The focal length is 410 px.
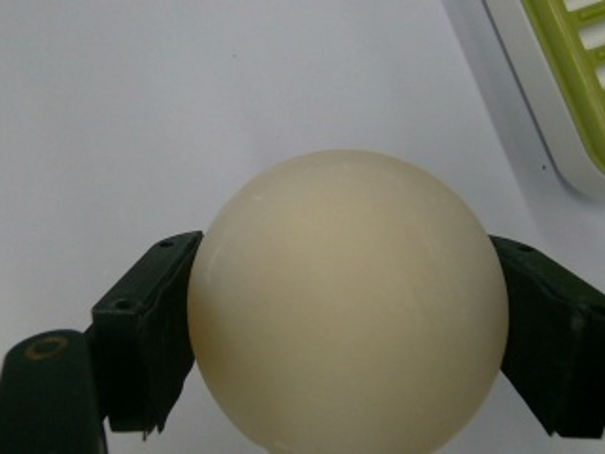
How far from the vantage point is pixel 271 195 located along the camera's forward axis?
7.5cm

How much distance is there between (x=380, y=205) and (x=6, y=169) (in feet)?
0.59

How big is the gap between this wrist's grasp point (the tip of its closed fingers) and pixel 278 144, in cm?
7.5

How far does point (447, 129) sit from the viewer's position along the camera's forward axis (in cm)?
16.9

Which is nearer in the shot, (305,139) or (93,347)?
(93,347)

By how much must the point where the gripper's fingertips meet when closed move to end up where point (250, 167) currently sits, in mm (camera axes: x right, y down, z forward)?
(-29, -31, 60)

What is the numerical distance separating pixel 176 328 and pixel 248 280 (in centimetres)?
1.9

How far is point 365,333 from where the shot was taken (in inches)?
2.81

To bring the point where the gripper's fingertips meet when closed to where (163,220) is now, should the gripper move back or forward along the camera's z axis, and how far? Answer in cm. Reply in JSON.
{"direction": "forward", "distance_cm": 6.0}

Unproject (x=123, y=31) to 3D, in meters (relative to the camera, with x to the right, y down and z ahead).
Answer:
(-0.080, -0.088, 0.183)

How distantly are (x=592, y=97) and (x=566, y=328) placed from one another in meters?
0.10

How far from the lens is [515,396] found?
15.7 cm

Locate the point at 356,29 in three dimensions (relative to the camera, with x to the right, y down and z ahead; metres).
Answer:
(0.023, -0.085, 0.176)

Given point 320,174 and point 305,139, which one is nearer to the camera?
point 320,174

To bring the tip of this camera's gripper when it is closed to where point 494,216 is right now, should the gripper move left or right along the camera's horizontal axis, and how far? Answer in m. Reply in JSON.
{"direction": "right", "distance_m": 0.069}

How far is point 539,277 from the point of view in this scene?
0.250 feet

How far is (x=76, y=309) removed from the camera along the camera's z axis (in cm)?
17.0

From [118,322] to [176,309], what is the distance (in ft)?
0.05

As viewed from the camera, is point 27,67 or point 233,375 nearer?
point 233,375

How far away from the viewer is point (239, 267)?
0.07 metres

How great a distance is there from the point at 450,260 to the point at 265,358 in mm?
38

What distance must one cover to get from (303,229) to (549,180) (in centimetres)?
13.6

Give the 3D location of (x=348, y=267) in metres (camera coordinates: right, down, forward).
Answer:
(0.008, 0.007, 0.071)

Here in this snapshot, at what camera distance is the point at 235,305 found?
0.07m

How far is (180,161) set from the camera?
0.572 ft
